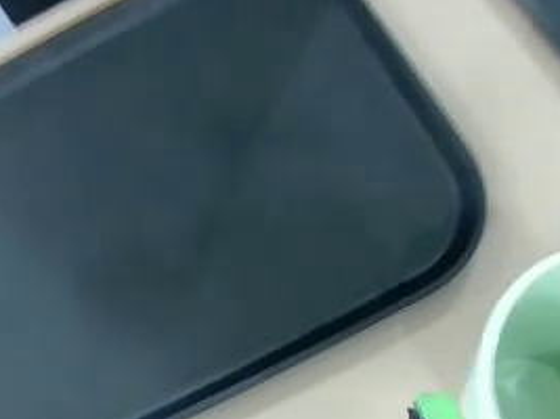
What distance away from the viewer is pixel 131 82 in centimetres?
47.6

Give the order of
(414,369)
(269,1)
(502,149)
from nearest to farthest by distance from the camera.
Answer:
1. (414,369)
2. (502,149)
3. (269,1)

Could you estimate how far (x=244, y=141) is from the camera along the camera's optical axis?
45.3 cm

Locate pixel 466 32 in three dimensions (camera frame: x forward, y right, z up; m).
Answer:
(0.463, 0.119, 0.111)

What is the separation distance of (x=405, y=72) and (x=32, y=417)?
0.297 metres

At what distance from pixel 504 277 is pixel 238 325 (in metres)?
0.150

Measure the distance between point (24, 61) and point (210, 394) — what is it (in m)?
0.255

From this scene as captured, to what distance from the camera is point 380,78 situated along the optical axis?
45.6 cm

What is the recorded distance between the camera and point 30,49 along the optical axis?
484 millimetres

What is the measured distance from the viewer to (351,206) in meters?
0.432

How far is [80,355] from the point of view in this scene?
16.55 inches

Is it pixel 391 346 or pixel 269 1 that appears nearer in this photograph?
pixel 391 346

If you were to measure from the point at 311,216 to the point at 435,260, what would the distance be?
74 millimetres

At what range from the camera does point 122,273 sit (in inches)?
17.09

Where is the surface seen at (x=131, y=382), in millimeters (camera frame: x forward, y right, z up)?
(412, -82, -97)

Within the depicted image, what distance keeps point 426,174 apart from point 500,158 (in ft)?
0.150

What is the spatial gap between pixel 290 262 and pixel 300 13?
0.165 metres

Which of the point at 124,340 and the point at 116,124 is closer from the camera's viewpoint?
the point at 124,340

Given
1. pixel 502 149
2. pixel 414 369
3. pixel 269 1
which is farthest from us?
pixel 269 1

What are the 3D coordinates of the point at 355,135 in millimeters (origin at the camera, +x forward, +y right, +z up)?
(445, 45, 44)

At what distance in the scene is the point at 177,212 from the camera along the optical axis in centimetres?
44.3

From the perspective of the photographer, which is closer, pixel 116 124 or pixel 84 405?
pixel 84 405

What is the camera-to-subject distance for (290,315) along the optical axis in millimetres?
415
